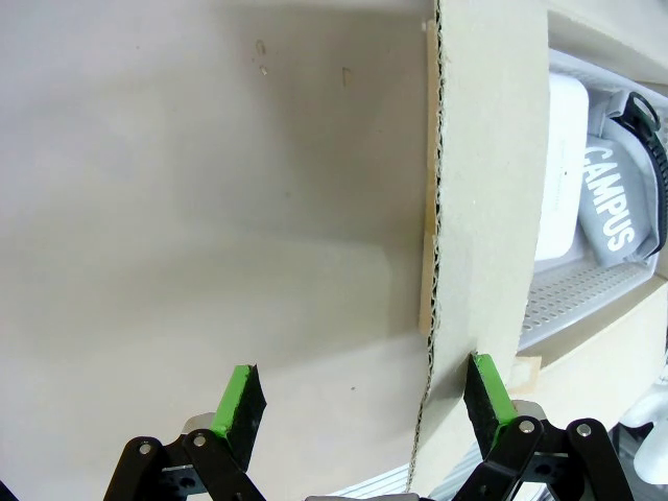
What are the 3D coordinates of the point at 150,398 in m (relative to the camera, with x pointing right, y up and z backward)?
(-0.138, -0.107, -0.249)

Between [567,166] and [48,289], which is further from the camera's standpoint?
[567,166]

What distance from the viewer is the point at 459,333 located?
0.134 m

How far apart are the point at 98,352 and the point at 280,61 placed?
22.6 centimetres

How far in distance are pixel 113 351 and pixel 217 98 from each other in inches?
7.12

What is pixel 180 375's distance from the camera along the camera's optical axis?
25.2 cm

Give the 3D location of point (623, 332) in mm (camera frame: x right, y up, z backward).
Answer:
(289, -76, -294)

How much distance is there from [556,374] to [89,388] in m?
0.352

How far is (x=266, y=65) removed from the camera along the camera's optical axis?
20.4 cm

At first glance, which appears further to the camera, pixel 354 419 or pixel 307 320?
pixel 354 419

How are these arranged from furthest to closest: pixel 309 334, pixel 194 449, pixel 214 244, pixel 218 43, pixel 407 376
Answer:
pixel 407 376
pixel 309 334
pixel 214 244
pixel 218 43
pixel 194 449

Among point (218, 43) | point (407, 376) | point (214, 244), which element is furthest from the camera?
point (407, 376)

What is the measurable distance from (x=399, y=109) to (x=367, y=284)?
0.431ft

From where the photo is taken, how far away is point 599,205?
297 mm

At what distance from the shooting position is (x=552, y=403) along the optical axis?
251mm

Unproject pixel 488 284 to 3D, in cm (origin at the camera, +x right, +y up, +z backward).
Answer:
(5.9, -1.1, -13.5)

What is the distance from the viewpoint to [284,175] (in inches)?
9.18

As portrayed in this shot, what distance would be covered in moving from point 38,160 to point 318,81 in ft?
0.589

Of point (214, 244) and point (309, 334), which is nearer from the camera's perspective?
point (214, 244)

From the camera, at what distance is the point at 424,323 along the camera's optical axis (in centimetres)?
31.9

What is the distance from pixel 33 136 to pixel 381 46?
8.93 inches

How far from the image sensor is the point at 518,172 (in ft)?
0.424

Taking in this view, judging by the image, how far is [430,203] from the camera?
0.918ft
